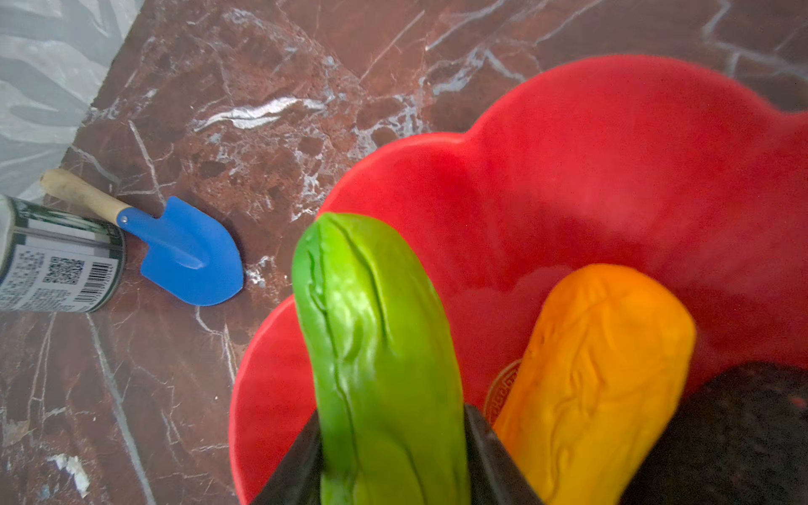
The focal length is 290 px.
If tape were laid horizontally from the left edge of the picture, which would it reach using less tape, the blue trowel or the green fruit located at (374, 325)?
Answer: the blue trowel
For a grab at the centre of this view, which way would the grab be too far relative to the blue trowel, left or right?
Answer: right
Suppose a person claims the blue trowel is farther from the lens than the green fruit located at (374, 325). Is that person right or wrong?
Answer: right
